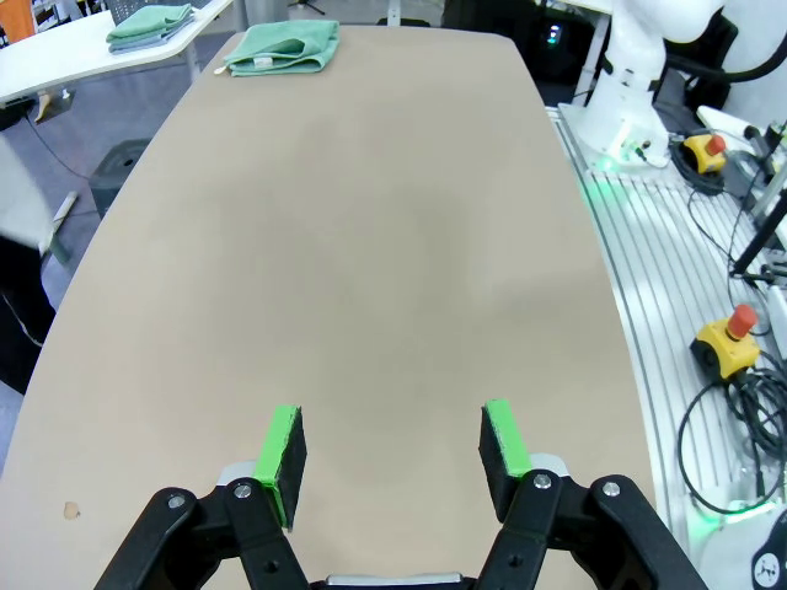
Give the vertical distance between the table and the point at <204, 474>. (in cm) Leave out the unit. 0.0
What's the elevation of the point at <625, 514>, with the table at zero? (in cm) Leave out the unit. 24.6
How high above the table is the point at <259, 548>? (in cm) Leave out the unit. 24.5
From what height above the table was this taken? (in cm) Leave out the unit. 34.0
